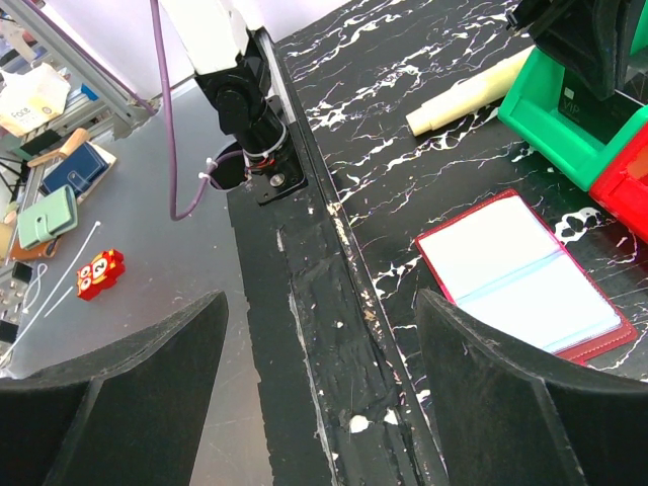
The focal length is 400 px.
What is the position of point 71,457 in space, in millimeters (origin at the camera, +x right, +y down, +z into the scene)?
(-39, 33, 61)

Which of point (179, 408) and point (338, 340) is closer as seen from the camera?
point (179, 408)

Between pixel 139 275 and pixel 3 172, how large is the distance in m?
2.745

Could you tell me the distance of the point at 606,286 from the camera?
304 millimetres

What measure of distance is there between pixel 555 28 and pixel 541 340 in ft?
0.796

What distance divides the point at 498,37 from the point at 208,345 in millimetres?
521

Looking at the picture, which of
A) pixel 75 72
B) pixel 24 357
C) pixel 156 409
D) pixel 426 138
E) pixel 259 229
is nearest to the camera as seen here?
pixel 156 409

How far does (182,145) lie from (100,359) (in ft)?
2.059

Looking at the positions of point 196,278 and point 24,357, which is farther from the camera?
point 24,357

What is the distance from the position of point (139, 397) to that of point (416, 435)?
0.279m

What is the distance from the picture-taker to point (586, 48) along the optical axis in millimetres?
306

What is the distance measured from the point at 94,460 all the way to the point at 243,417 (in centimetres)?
33.2

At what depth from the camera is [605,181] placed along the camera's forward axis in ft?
0.989

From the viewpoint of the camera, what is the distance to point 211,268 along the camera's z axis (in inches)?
19.06

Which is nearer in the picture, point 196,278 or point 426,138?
point 426,138

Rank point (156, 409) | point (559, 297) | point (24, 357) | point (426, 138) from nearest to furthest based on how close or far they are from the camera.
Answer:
point (156, 409), point (559, 297), point (426, 138), point (24, 357)

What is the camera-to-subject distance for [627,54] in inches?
11.79

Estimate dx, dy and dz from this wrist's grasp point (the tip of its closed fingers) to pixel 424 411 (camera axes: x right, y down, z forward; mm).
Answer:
(81, 111, 164)

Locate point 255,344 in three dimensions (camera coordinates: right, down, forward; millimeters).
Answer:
(-70, 100, 405)

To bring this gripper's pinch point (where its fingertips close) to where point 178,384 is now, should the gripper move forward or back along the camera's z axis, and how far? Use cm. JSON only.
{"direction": "back", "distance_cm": 4.8}

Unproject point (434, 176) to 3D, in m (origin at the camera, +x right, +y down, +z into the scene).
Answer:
(0.116, -0.074, 0.418)

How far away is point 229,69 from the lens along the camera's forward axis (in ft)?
1.351

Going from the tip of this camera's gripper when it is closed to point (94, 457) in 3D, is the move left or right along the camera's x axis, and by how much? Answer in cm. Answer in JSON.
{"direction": "left", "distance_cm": 3.7}

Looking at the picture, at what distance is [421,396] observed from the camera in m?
0.319

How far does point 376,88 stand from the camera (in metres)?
0.525

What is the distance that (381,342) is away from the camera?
0.358 metres

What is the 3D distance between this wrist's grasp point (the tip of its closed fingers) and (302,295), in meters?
0.269
